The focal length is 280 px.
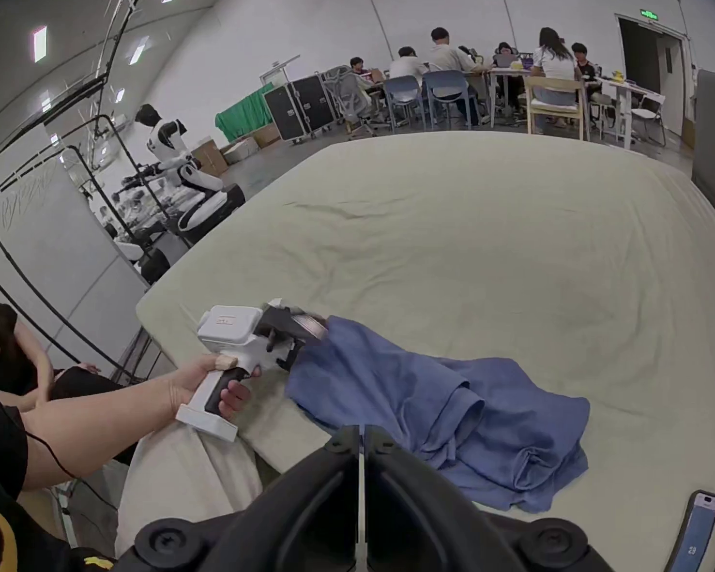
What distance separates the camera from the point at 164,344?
626mm

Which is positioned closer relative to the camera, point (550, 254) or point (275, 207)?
point (550, 254)

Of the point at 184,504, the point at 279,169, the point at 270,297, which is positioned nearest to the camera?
the point at 184,504

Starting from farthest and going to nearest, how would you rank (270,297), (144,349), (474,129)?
1. (474,129)
2. (144,349)
3. (270,297)

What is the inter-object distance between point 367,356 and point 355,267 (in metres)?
0.256

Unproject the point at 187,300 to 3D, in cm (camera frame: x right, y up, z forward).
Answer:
(-52.4, -3.4, 74.6)

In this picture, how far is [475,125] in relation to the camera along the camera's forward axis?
2.952m

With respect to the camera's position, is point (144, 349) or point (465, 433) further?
point (144, 349)

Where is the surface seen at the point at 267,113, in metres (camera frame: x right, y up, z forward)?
(-2.591, 5.079, 6.852)

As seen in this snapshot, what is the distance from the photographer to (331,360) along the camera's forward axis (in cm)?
38.2

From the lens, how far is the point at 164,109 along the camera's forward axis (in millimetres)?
6437

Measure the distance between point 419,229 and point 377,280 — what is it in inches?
7.12

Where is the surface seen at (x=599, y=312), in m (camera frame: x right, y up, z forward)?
(0.381, -0.030, 0.323)

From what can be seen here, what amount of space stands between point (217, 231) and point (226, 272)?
0.444 metres

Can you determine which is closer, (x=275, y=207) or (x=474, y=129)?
(x=275, y=207)

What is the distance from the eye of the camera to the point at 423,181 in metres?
0.807

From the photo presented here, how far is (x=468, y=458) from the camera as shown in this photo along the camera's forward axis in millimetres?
246

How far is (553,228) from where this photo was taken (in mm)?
491

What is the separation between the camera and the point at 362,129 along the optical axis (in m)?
4.000

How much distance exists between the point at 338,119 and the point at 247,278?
19.671 feet

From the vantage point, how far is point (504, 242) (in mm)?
501

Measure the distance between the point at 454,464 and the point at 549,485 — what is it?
0.368 feet

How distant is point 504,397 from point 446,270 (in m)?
0.270
